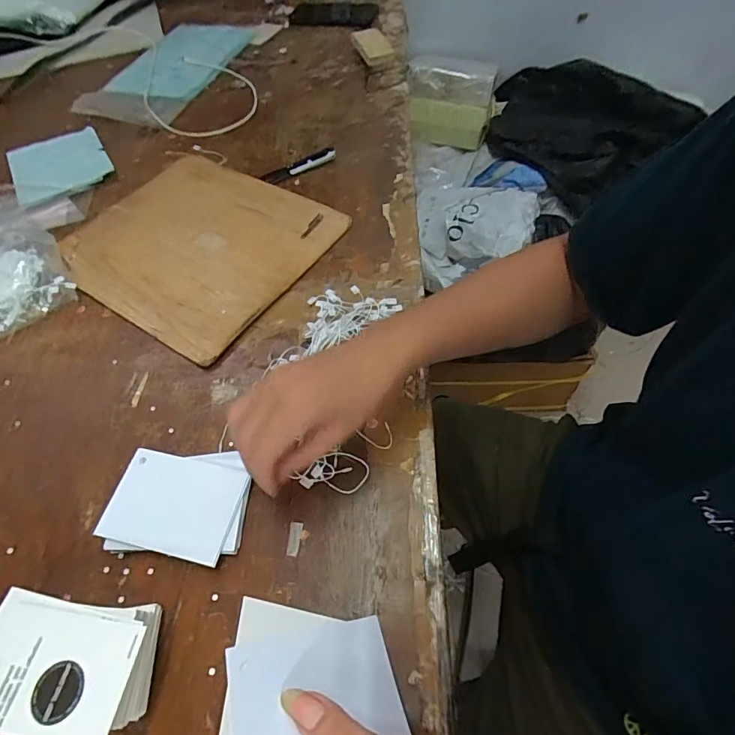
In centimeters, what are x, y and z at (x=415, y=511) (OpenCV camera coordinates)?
(3.6, 11.1, 35.3)

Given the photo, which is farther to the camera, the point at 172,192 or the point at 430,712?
the point at 172,192

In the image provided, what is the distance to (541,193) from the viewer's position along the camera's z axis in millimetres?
1145

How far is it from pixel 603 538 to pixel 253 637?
278mm

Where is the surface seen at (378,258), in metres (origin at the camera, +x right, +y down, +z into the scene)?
(0.012, -0.120, 0.509)

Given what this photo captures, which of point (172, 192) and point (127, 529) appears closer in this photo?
point (127, 529)

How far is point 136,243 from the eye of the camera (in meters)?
0.531

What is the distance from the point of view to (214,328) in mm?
459

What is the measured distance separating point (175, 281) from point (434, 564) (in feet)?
1.268

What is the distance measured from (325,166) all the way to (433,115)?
0.762 metres

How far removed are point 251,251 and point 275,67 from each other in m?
0.426

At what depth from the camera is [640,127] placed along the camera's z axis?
1.125m

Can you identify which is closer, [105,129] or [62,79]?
[105,129]

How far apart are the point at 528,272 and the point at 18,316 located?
1.651 feet

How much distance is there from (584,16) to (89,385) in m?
1.670

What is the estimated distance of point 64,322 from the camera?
0.480m

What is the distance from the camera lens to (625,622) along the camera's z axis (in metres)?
0.338

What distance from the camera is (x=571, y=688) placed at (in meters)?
0.405

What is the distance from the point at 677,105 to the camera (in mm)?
1090

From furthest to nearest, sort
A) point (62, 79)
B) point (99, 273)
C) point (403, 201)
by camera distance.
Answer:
1. point (62, 79)
2. point (403, 201)
3. point (99, 273)

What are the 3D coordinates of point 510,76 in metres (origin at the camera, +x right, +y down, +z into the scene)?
(0.447, -0.912, 1.445)

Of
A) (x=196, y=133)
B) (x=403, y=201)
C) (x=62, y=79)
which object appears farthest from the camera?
(x=62, y=79)

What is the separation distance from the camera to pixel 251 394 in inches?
12.29
